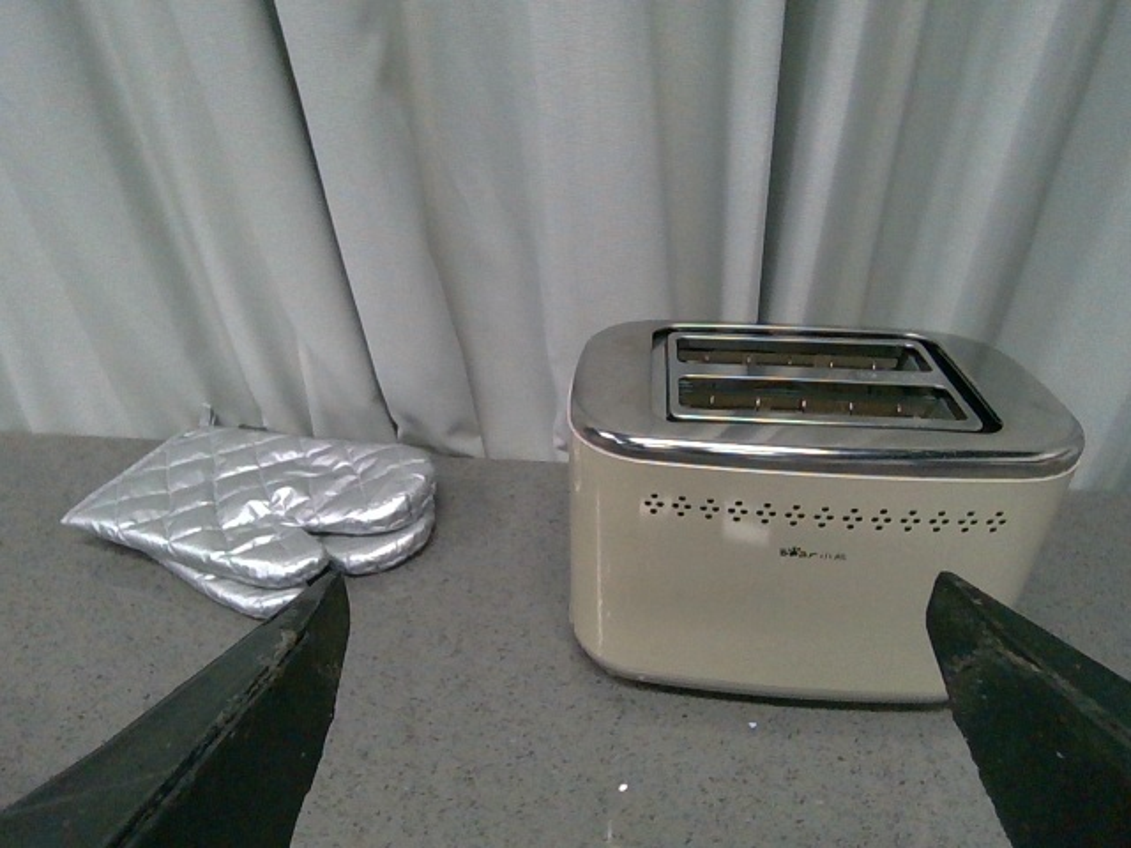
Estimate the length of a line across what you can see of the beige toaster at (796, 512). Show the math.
Actual size ≈ 23.1 cm
Edge pixels: (571, 503), (1049, 524)
Size in pixels = √((1049 − 571)² + (524 − 503)²) = 478 px
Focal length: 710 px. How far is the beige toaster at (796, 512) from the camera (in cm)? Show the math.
Distance from the camera = focal length × actual size ÷ size in pixels = 710 × 23.1 ÷ 478 = 34.3 cm
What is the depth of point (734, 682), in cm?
39.7
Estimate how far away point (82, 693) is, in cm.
42.0
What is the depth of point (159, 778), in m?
0.063
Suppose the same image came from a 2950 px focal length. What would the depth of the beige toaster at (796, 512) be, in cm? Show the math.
Distance from the camera = focal length × actual size ÷ size in pixels = 2950 × 23.1 ÷ 478 = 142.6 cm
